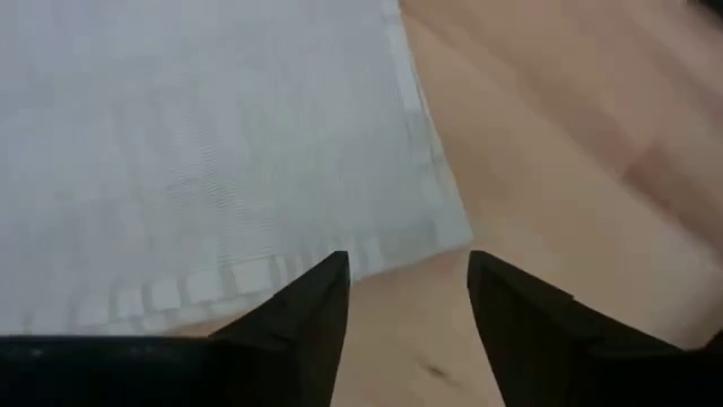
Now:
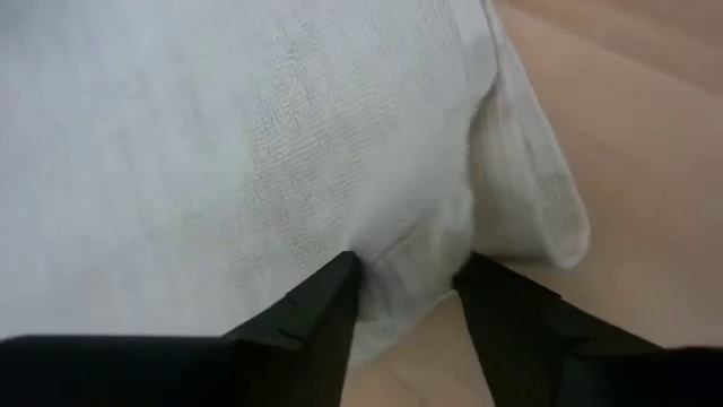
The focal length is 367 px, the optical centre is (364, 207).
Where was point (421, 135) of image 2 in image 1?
[366, 95]
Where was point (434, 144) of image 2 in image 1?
[373, 102]
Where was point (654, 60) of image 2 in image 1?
[492, 75]
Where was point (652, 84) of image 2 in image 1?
[490, 87]
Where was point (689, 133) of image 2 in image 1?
[503, 116]
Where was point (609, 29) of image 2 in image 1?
[474, 54]
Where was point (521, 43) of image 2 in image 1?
[430, 51]
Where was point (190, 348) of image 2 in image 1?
on the gripper
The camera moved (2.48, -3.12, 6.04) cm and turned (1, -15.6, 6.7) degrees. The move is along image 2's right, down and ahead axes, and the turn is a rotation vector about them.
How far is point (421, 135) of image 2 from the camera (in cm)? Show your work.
Match in image 1: (366, 95)
Lens distortion: small
With the camera's turn undone = (366, 95) rotated by (-1, 15.6, -6.7) degrees = (455, 93)
Disparity in y = 93 − 135 = -42 px
Pixels from centre = 93 − 207 = -114 px
Depth = (focal length × move down − pixels from centre × move ahead) / disparity = (367 × (-3.12) − (-114) × 6.04) / (-42) = (-1145.04 − (-688.56)) / (-42) = -456.48 / (-42) = 10.9 cm
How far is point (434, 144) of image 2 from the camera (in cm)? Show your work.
Match in image 1: (373, 102)
Lens distortion: small
With the camera's turn undone = (373, 102) rotated by (-1, 15.6, -6.7) degrees = (463, 98)
Disparity in y = 98 − 144 = -46 px
Pixels from centre = 98 − 207 = -109 px
Depth = (focal length × move down − pixels from centre × move ahead) / disparity = (367 × (-3.12) − (-109) × 6.04) / (-46) = (-1145.04 − (-658.36)) / (-46) = -486.68 / (-46) = 10.6 cm
